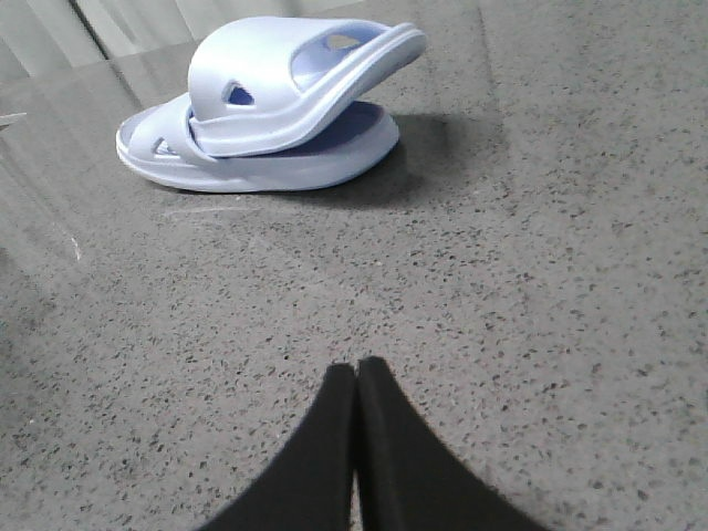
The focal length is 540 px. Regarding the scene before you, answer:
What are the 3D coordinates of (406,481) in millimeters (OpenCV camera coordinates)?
(6, 30, 71)

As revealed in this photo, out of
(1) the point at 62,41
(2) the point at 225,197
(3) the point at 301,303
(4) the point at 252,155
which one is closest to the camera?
(3) the point at 301,303

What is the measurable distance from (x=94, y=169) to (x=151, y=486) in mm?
395

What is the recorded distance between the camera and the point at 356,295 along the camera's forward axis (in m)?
0.251

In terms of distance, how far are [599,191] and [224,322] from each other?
0.188m

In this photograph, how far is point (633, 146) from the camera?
10.39 inches

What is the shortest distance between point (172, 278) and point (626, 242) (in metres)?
0.241

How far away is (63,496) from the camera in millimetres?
220

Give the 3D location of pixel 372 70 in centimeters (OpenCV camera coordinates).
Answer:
(0.7, -8.7, 25.8)

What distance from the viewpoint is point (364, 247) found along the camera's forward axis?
0.278m

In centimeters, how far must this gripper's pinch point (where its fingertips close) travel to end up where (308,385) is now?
10.7

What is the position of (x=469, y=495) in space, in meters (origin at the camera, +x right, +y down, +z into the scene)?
(0.014, 0.030, 0.067)

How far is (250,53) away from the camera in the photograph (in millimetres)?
286

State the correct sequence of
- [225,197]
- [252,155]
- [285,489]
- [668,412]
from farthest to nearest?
[225,197]
[252,155]
[668,412]
[285,489]

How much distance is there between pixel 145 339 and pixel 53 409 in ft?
0.170

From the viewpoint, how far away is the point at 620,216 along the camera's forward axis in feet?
0.756

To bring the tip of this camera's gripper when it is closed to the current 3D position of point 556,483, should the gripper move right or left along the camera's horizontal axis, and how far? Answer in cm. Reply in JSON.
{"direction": "right", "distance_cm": 5.7}

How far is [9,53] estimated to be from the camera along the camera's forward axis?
1.083 m

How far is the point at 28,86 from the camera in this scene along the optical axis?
3.400ft

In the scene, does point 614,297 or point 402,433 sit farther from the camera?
point 614,297

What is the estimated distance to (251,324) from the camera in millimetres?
262

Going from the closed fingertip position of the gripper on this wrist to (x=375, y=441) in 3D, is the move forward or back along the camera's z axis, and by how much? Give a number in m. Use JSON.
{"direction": "back", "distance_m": 0.035}

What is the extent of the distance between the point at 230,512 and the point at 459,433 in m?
0.129

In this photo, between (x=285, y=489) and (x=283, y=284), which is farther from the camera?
(x=283, y=284)

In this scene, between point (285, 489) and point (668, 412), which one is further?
point (668, 412)

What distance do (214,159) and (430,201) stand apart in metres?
0.157

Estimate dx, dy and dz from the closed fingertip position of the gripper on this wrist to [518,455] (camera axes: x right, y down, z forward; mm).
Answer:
(49, 30, 51)
